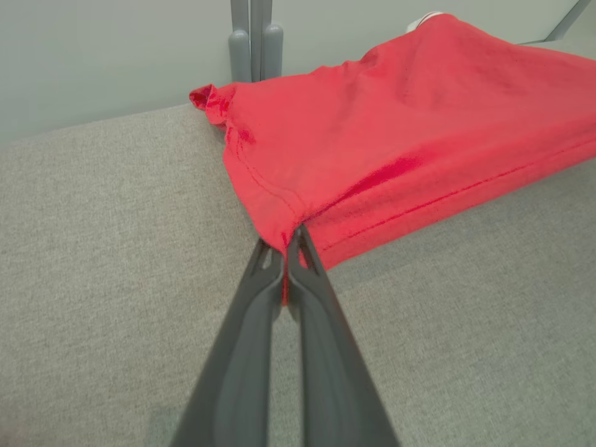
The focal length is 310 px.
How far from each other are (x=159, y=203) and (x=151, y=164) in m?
0.043

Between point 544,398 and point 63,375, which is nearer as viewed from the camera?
point 63,375

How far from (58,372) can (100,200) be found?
129 mm

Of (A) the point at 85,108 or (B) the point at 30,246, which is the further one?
(A) the point at 85,108

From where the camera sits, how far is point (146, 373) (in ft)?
0.627

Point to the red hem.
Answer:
(275, 204)

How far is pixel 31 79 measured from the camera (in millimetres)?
452

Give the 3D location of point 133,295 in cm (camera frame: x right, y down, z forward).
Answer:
(-11.8, 5.2, 20.9)

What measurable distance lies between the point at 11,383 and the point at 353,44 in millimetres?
770

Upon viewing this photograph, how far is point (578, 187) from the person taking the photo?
303mm

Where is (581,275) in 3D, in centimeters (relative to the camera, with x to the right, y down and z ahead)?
(23.8, 4.4, 26.3)

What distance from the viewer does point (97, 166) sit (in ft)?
0.829

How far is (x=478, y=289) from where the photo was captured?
0.244 metres

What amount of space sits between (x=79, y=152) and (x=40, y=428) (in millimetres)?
218

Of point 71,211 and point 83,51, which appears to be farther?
point 83,51

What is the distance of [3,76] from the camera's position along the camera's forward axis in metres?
0.429

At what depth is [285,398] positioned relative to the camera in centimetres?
19.5

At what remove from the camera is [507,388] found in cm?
22.0
